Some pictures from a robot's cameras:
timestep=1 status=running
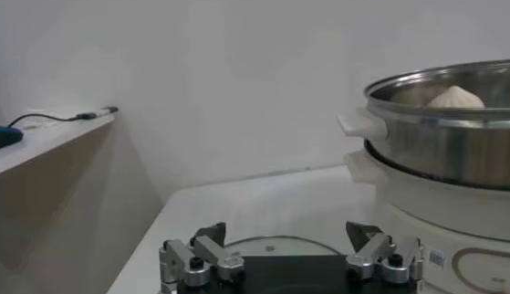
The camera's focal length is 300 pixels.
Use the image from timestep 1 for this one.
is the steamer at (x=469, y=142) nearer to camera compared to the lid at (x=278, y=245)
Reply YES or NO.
YES.

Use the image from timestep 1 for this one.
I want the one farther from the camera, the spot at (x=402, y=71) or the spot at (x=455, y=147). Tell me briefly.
The farther one is the spot at (x=402, y=71).

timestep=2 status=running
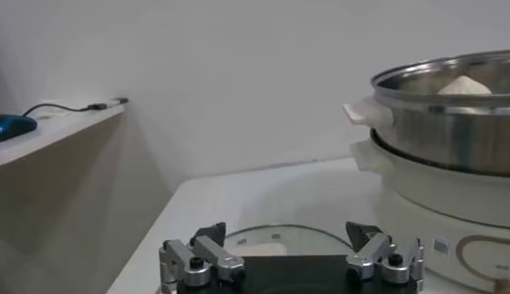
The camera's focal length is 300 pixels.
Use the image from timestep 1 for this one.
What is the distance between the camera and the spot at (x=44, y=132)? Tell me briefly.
58.4 centimeters, roughly.

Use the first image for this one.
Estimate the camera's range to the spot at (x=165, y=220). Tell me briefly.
60.4 centimeters, roughly.

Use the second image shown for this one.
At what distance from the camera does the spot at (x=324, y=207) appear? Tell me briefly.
52.0 centimeters or so.

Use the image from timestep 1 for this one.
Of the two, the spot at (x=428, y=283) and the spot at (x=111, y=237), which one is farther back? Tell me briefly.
It would be the spot at (x=111, y=237).

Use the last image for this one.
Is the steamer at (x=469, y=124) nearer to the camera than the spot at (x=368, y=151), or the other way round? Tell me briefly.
The steamer at (x=469, y=124), it seems.

